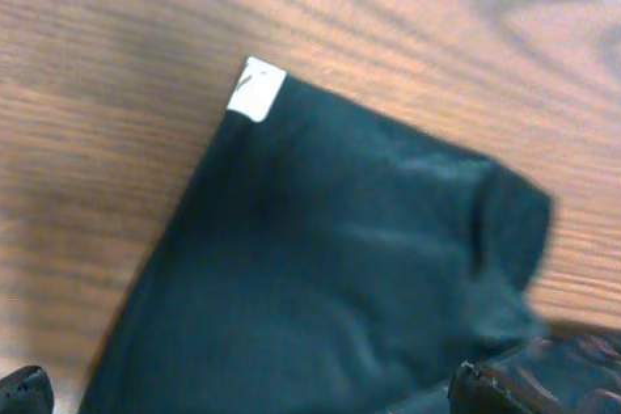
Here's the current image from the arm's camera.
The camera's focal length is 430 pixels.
Jaw opening for the white label?
1.9 centimetres
